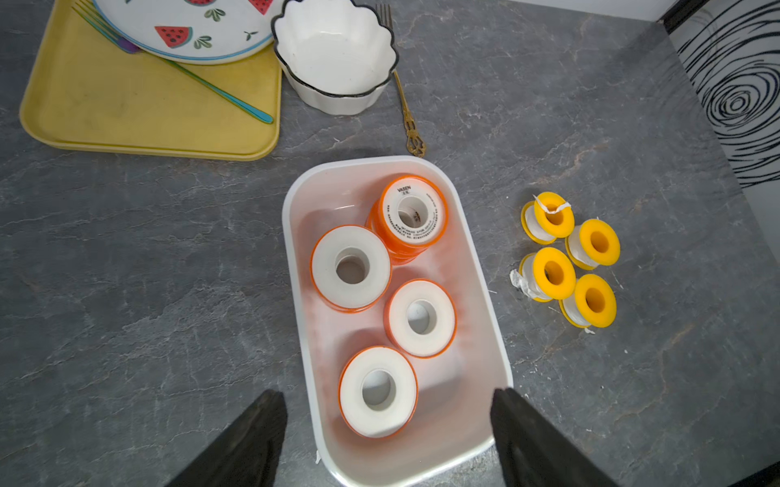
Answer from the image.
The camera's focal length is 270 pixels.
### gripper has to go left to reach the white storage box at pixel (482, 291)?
no

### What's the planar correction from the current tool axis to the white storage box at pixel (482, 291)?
8.5 cm to the right, then 5.7 cm down

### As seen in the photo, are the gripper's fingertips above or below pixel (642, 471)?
above

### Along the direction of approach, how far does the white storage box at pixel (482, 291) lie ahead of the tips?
13.9 cm

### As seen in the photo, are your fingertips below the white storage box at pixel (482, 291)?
yes

